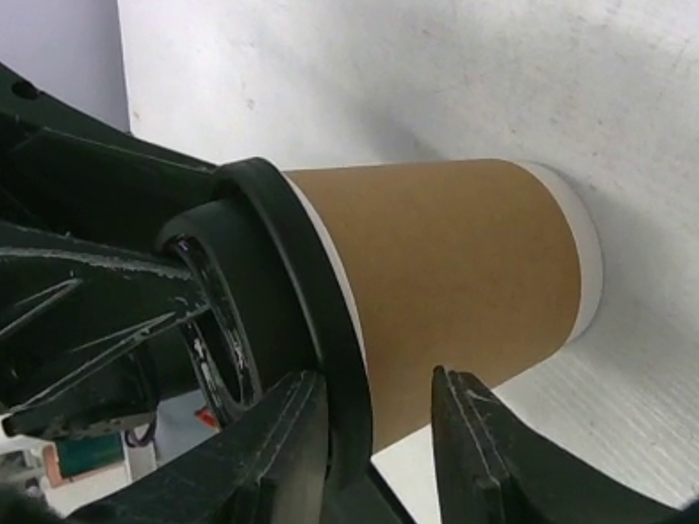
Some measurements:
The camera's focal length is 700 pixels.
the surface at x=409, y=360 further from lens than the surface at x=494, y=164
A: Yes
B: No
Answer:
B
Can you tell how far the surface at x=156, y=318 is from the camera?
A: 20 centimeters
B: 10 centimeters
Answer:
A
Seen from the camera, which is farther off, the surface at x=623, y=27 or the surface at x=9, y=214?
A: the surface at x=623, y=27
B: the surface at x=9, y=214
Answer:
B
